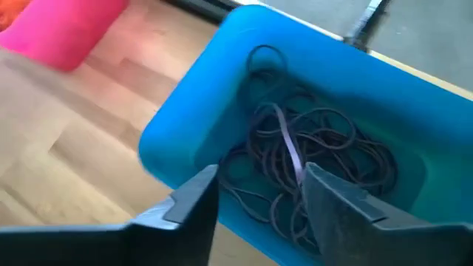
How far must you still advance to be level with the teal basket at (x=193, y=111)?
About 7.1 cm

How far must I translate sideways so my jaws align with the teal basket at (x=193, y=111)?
Left by 4.5 cm

